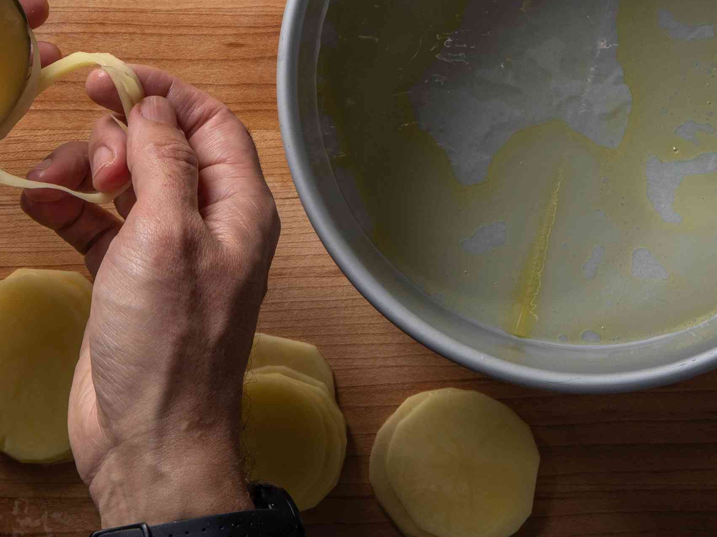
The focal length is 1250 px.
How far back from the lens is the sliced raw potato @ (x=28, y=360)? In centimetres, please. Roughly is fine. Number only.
49
